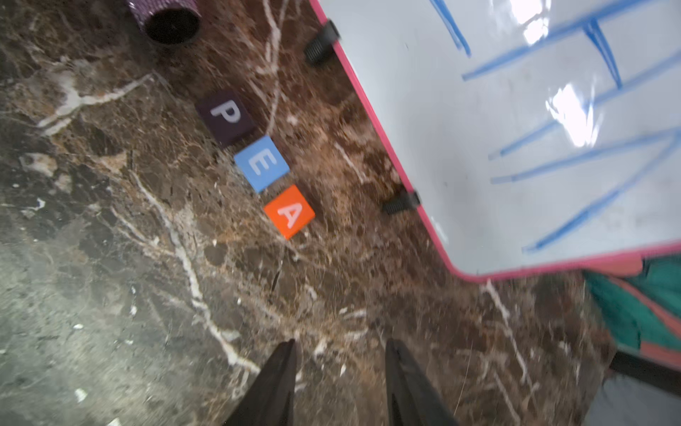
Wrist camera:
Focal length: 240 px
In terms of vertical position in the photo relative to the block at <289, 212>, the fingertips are further down.
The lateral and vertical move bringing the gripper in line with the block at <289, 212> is 39 mm to the left and 8 mm up.
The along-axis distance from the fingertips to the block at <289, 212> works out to 107 mm.
